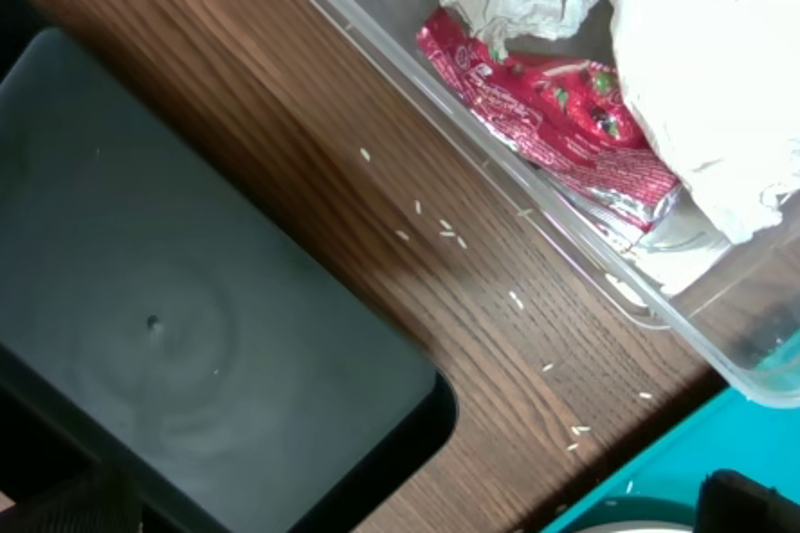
Suppose a toy car drives from the red wrapper straight to the photo's left side. Does it have to cross the middle of the photo?
Answer:
yes
The red wrapper would fall on which page of a book spread, left or right, if the image is printed mirrored?
Answer:
left
If this image were displayed normally, would the part of the black tray at [27, 443] show up on the right or left half?
Answer:
left
